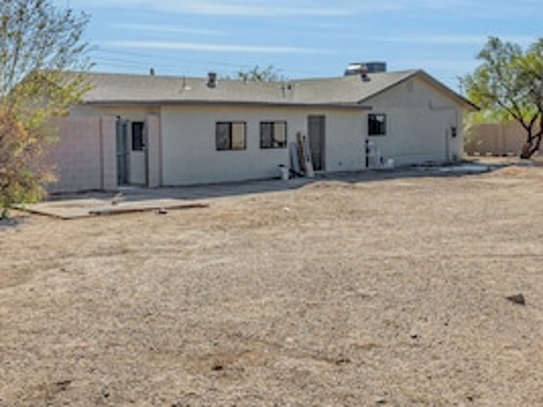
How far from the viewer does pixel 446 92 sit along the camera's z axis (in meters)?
29.9

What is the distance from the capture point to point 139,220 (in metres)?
13.4

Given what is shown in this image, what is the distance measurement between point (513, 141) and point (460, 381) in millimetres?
32864

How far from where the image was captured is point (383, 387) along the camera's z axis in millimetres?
4750

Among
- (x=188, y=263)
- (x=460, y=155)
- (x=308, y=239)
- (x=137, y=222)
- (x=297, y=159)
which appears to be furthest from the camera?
(x=460, y=155)

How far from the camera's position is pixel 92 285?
25.9 ft

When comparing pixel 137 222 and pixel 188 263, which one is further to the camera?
pixel 137 222

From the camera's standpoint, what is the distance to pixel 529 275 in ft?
26.4

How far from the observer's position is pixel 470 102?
30.9 meters

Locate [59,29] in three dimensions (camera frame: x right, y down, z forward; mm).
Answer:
(-4309, -3567, 15320)

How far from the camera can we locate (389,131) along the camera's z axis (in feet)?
91.5

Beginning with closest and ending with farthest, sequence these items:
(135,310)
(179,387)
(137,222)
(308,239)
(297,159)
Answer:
(179,387)
(135,310)
(308,239)
(137,222)
(297,159)

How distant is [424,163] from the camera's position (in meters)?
29.2

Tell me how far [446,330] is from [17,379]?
3.16 metres

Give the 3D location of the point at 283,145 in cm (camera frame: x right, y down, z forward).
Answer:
(41, -187, 2389)

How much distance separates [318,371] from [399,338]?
0.98 m

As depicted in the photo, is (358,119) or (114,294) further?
(358,119)

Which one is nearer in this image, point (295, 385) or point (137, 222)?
point (295, 385)

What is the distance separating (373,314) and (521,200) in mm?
10835

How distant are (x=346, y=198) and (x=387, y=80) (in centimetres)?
1213

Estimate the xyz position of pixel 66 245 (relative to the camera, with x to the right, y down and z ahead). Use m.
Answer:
(-2.84, 0.55, 10.68)

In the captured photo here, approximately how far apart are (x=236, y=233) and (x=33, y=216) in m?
4.50

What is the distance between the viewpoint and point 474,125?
121ft
